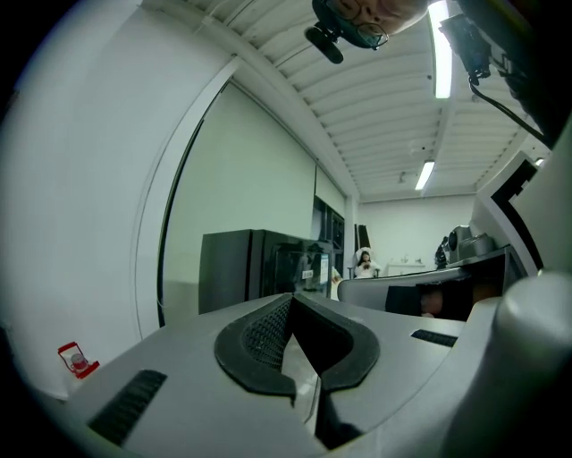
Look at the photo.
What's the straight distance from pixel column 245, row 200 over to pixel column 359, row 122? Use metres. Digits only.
2.13

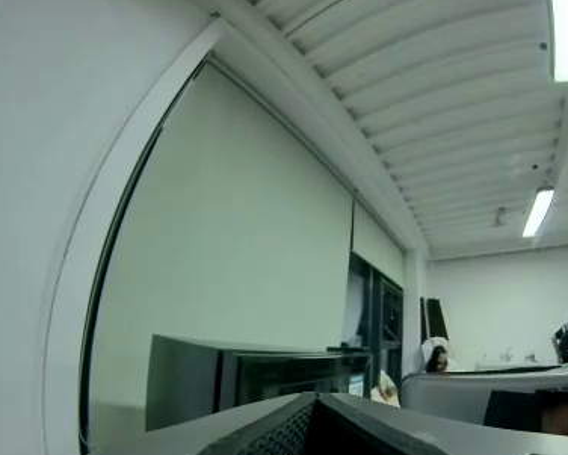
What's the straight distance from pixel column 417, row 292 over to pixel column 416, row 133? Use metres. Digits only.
2.42

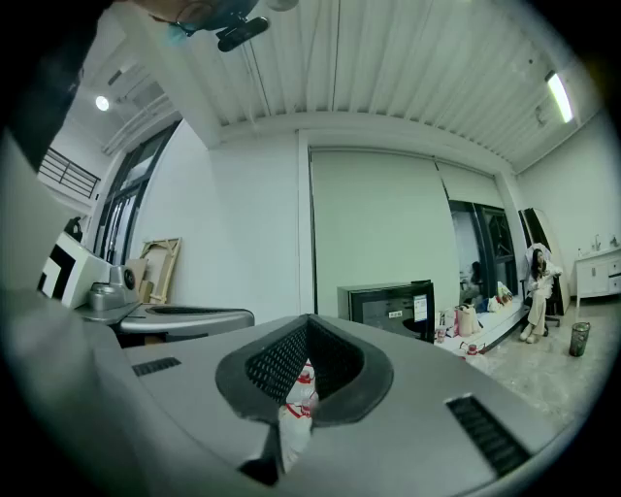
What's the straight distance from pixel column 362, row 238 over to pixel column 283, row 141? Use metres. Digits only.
1.44

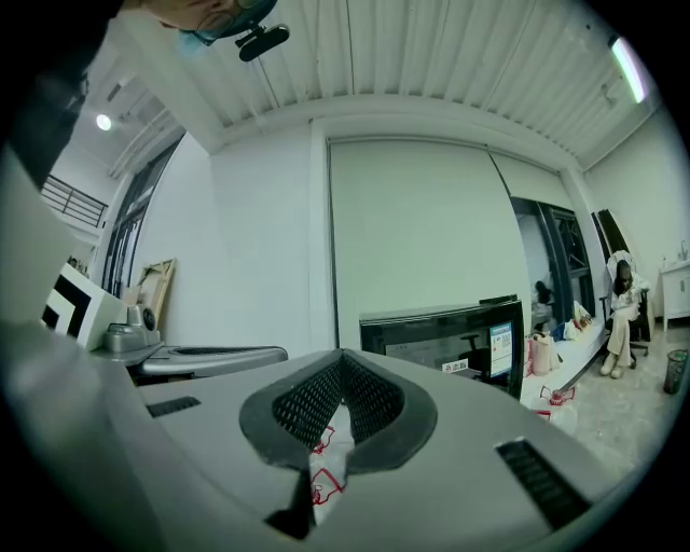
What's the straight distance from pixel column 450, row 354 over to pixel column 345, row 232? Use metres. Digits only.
1.02

